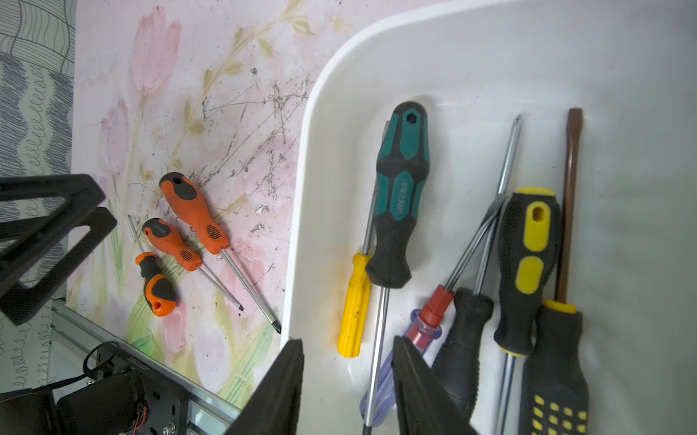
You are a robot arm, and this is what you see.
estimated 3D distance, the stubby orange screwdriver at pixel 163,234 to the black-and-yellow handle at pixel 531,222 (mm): 334
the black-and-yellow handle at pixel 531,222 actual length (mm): 84
